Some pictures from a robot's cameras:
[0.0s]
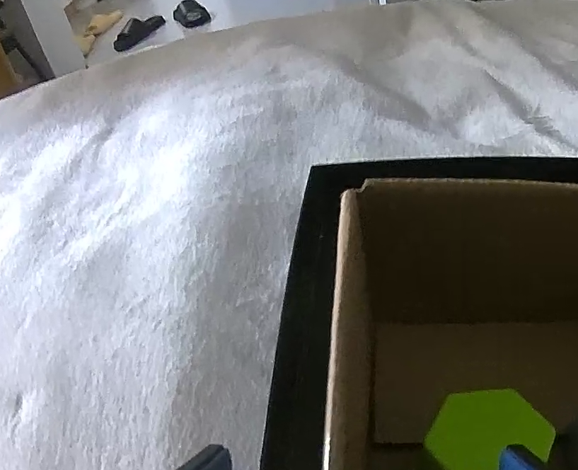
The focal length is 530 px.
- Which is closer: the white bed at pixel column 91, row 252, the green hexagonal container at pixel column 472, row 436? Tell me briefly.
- I'd say the green hexagonal container.
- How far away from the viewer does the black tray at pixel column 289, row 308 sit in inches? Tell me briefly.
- 10.7 inches from the camera.
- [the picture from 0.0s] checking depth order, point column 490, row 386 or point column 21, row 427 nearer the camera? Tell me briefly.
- point column 490, row 386
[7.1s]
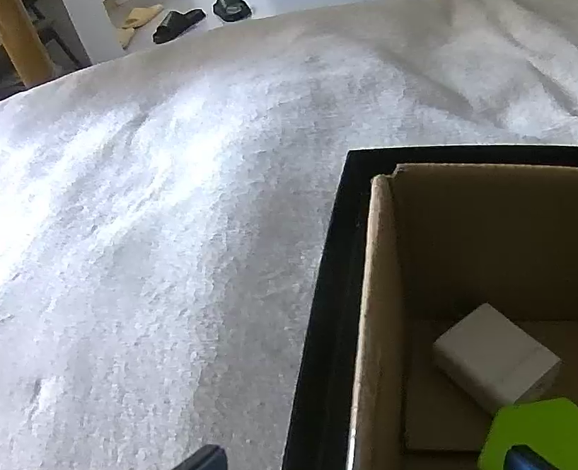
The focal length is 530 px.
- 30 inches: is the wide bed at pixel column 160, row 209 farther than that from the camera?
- no
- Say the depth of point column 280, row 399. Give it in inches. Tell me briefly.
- Approximately 9.9 inches.
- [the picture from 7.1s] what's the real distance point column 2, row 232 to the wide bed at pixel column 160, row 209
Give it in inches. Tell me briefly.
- About 7.9 inches, straight-line.
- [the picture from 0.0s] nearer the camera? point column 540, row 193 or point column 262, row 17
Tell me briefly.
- Point column 540, row 193 is the nearer one.
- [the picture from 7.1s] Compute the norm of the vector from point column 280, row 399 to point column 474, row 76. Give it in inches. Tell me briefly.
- I'd say 13.7 inches.
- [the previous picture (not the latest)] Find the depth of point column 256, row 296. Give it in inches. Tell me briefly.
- I'd say 12.4 inches.
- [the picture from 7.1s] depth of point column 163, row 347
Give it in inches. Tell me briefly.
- 11.5 inches from the camera.
